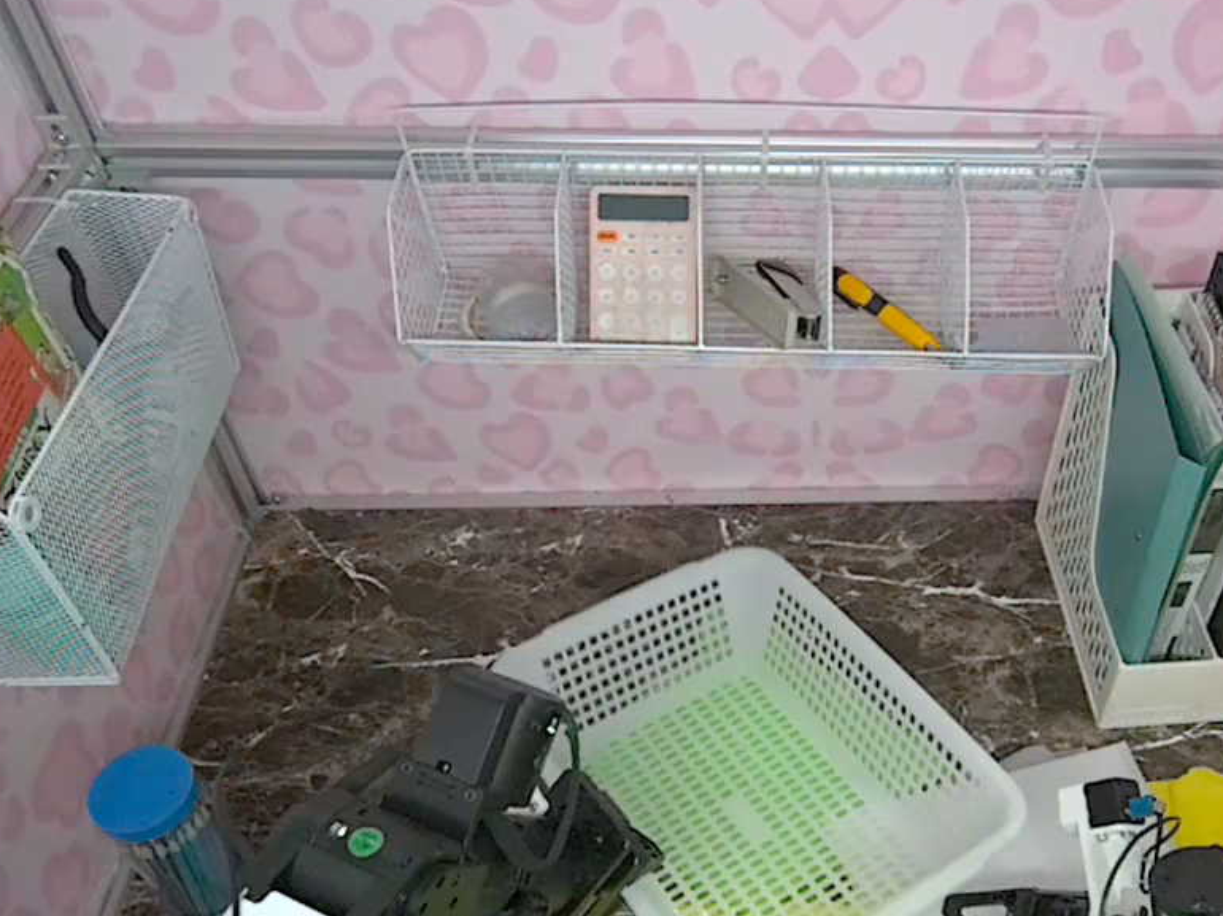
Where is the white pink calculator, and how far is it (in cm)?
(644, 253), 96.7 cm
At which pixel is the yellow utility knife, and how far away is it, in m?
(847, 286), 1.011 m
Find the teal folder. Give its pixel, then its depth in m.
(1161, 462), 0.834 m
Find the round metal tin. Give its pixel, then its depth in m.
(518, 307), 0.949 m
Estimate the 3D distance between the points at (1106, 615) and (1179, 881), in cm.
37.5
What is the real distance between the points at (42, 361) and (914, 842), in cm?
71.2
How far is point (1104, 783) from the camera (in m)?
0.783
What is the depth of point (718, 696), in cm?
100.5
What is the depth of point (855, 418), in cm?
120.4
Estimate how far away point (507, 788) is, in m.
0.598
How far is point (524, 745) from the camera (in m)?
0.601
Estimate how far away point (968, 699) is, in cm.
107.6
